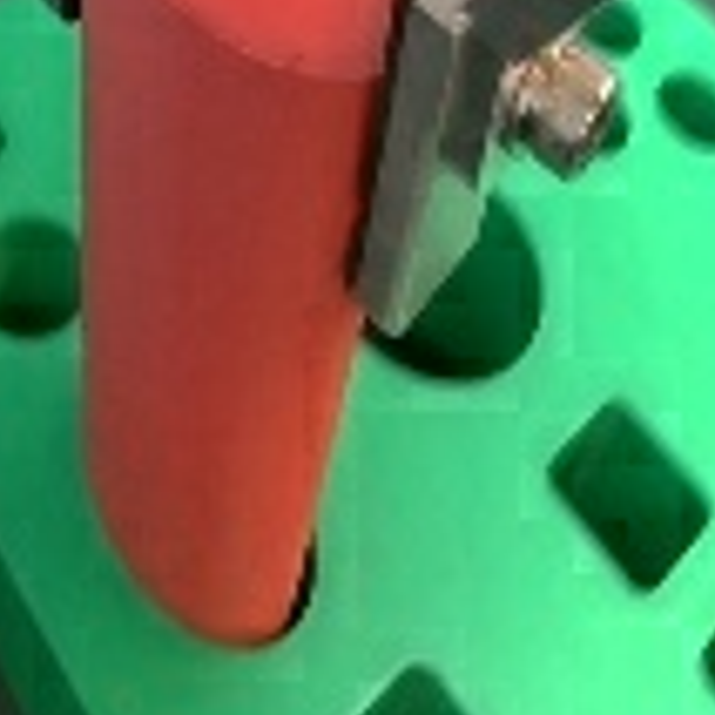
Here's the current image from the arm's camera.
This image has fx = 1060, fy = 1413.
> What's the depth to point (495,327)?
Approximately 28.1 centimetres.
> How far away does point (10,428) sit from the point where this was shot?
Approximately 20.7 centimetres.
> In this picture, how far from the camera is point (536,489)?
Approximately 23.0 centimetres.
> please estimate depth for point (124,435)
Approximately 16.4 centimetres.
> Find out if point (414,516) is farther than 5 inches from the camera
Yes.
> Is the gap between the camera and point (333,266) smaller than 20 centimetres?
Yes.
